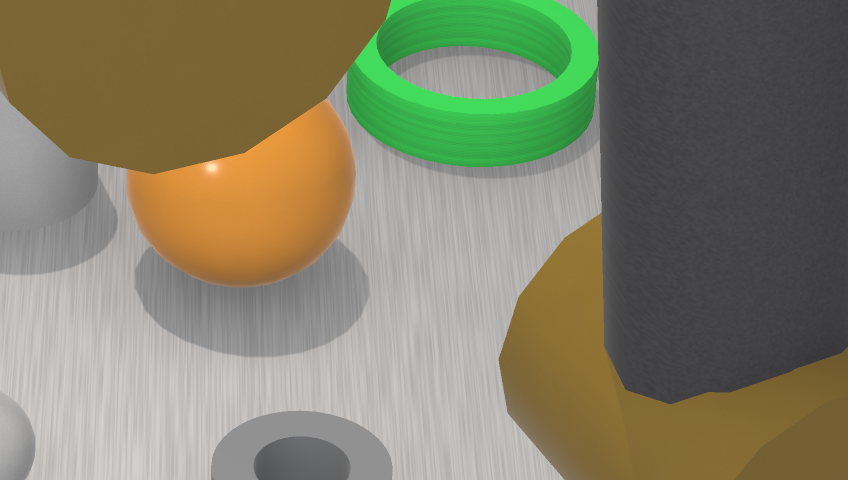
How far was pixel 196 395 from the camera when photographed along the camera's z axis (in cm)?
120.8

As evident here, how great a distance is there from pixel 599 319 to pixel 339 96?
1.356 feet

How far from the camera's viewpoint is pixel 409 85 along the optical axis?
1332 mm

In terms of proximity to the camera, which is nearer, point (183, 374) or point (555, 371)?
point (555, 371)

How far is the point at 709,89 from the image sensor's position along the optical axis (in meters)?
0.873

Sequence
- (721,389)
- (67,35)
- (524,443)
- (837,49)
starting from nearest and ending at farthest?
(67,35)
(837,49)
(721,389)
(524,443)

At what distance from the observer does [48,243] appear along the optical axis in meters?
1.277

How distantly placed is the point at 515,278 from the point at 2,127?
0.193m

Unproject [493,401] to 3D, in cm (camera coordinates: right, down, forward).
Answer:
(2.4, 5.6, 121.4)

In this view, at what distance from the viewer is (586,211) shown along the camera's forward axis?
1.312 metres

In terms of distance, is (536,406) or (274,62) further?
(536,406)

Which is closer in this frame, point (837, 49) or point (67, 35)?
point (67, 35)

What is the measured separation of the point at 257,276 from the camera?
1235mm

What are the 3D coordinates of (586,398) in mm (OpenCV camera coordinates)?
(45, 44, 967)

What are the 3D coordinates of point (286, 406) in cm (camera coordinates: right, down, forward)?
(-4.7, 5.7, 120.5)

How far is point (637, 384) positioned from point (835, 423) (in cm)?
5.7

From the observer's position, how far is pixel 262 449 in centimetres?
115.6

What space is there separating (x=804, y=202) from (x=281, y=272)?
371 millimetres

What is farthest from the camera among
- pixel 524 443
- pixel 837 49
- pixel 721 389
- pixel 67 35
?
pixel 524 443

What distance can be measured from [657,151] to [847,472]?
110 millimetres

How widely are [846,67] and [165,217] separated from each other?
39.9cm

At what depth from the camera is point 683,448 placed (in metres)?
0.934

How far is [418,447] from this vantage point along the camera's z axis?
1191mm
